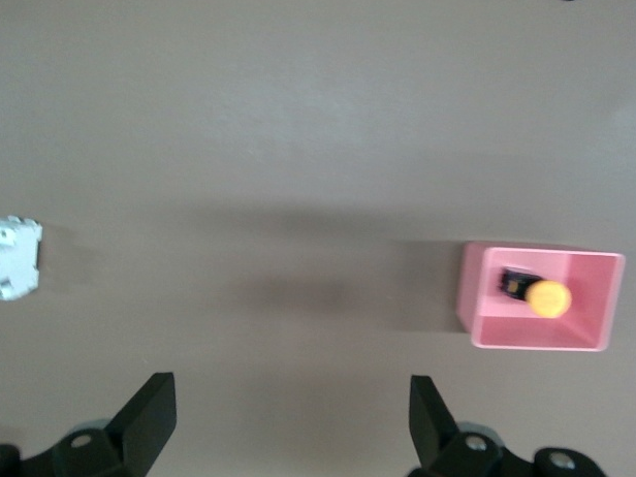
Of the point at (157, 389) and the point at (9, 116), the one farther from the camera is the point at (9, 116).
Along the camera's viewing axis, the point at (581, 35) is 42.6cm out.
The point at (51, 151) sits 43.4cm from the camera.
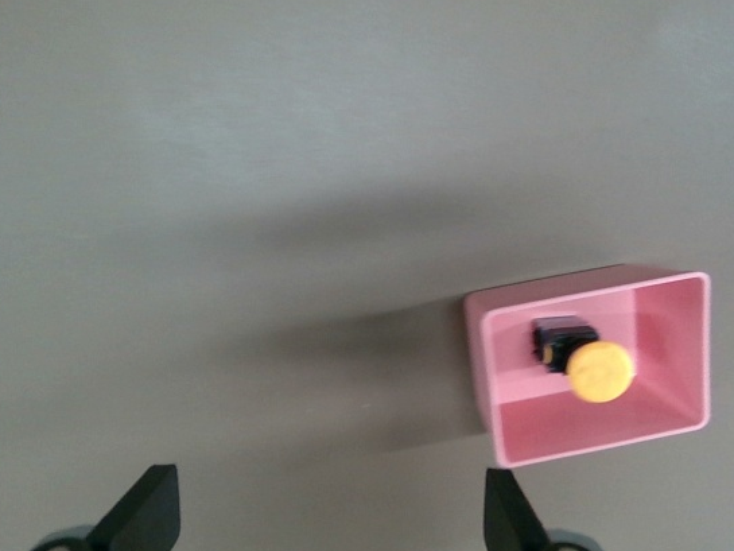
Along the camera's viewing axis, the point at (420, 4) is 33.7cm out.
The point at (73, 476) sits 38.3cm from the camera.
